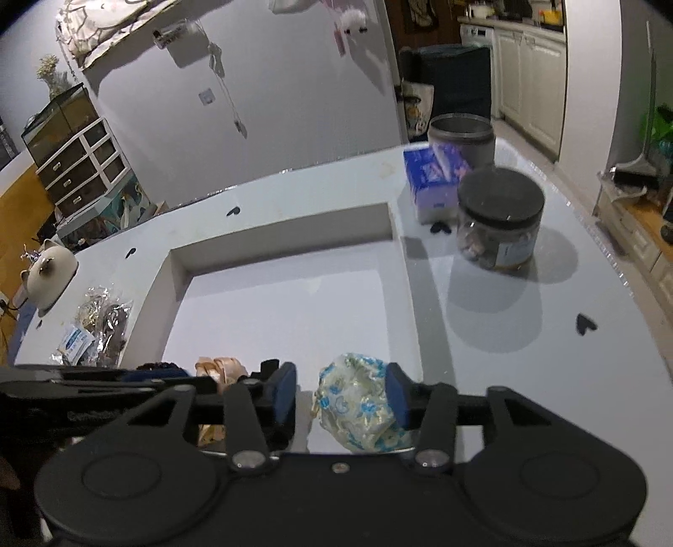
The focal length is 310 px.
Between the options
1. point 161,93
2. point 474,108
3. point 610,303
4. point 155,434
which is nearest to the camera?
point 155,434

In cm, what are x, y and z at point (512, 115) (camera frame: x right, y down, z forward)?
(130.4, -136.3, 187.9)

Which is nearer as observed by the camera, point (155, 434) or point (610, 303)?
point (155, 434)

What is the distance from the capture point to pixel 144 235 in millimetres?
571

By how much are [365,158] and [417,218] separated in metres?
0.215

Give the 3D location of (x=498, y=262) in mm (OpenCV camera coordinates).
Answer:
(165, -32, 305)

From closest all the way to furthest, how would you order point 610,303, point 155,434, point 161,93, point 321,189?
point 155,434
point 610,303
point 321,189
point 161,93

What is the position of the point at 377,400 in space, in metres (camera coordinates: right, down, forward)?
(0.024, 0.076, 0.211)

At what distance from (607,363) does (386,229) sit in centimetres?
29.4

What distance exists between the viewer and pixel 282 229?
383 mm

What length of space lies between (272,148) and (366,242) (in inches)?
36.58

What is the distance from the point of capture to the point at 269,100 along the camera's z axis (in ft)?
3.144

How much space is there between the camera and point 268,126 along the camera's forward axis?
1037 mm

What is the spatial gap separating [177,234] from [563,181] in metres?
1.981

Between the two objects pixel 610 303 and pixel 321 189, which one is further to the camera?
pixel 321 189

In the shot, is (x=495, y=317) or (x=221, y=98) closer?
(x=495, y=317)

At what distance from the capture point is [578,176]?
132.3 centimetres

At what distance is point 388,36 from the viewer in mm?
802

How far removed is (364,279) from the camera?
349 millimetres

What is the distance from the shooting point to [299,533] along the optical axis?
38 millimetres

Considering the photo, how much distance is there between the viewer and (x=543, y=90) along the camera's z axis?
133.8cm

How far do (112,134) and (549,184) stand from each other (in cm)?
148.4

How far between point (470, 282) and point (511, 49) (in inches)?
88.90
